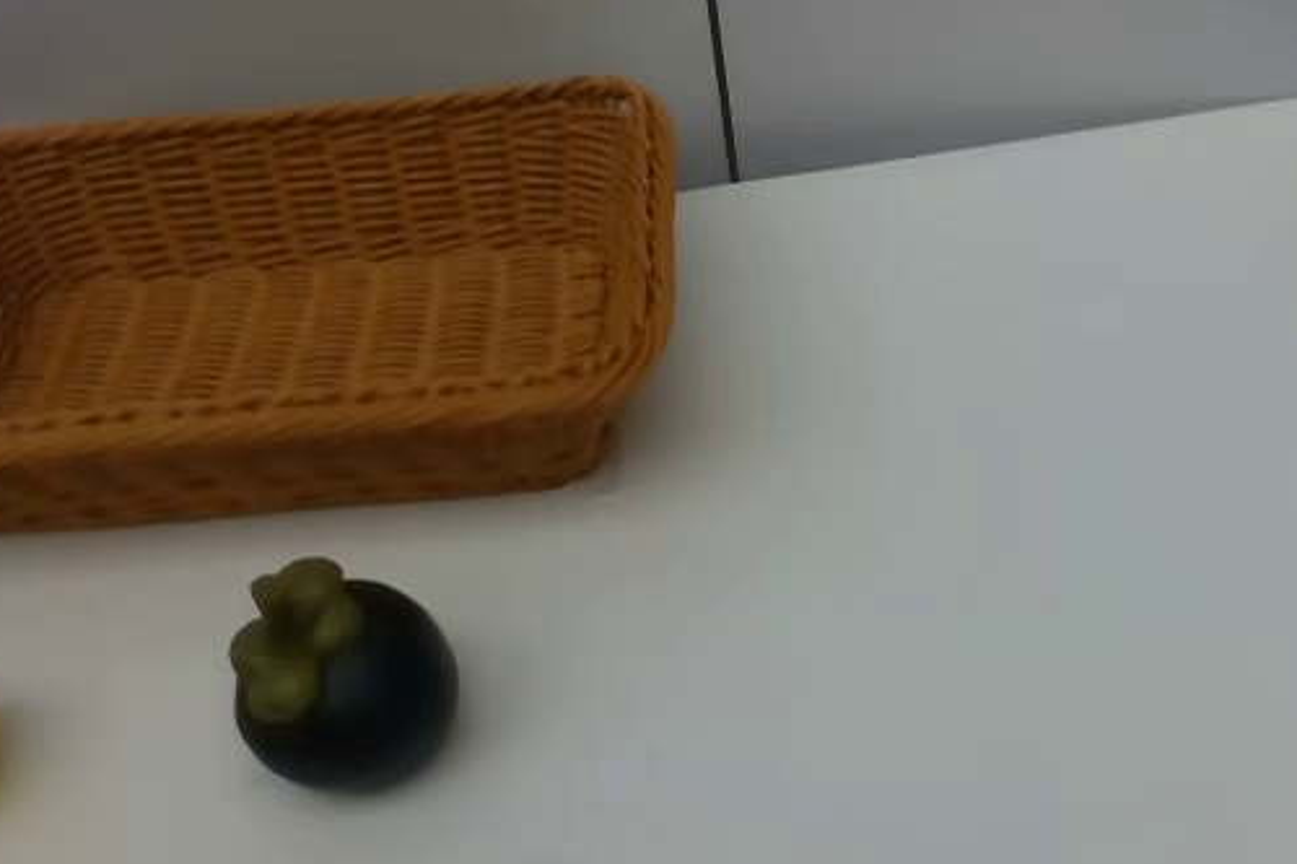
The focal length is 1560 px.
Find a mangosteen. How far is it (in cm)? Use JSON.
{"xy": [343, 665], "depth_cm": 44.3}
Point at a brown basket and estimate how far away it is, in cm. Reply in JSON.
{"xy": [403, 299], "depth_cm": 64.2}
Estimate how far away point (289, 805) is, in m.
0.478
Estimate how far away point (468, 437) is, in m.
0.525
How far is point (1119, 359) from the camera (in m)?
0.590
